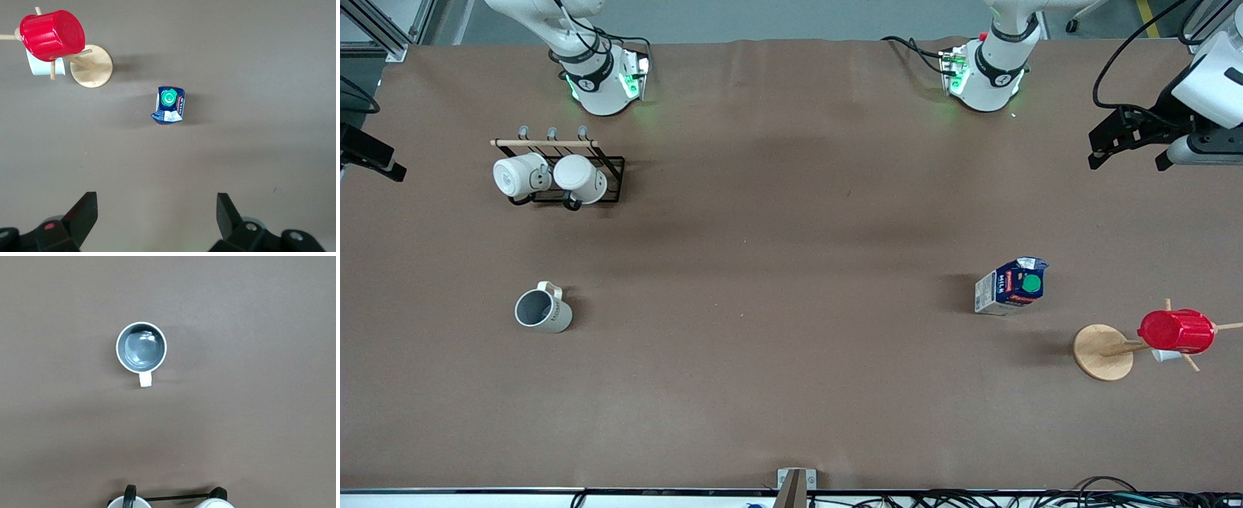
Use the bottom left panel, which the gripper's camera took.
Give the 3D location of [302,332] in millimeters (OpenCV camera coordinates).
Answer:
(248, -90, 633)

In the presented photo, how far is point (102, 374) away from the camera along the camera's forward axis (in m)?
0.638

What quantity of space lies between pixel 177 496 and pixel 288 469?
9.01 inches

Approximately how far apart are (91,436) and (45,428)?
0.093 meters

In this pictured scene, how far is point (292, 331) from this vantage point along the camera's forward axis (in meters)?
0.633

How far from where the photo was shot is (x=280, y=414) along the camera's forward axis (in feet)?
2.131

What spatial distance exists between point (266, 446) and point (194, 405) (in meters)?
0.166

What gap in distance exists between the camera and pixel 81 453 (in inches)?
25.77

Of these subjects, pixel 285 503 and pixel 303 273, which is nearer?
pixel 303 273

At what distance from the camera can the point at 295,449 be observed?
2.157 ft

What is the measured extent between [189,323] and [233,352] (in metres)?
0.099

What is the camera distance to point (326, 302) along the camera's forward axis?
2.060ft

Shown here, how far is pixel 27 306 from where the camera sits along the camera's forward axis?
2.041 ft

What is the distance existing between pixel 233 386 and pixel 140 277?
267 mm

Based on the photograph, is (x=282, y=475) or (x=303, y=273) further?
(x=282, y=475)

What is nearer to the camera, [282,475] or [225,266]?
[225,266]

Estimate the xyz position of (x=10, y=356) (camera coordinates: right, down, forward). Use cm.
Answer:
(-30.6, -4.9, 63.1)

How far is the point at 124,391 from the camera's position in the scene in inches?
25.27

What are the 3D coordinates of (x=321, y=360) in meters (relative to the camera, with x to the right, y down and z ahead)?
(0.288, -0.038, 0.639)

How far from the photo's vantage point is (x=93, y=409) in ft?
2.116

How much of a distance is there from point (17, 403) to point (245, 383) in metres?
0.448
